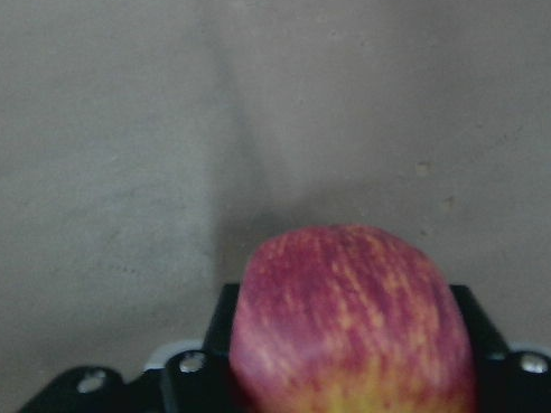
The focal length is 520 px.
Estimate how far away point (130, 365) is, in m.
0.157
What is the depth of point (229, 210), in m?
0.157
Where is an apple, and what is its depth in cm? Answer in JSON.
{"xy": [349, 326], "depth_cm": 10.1}
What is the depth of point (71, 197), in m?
0.155
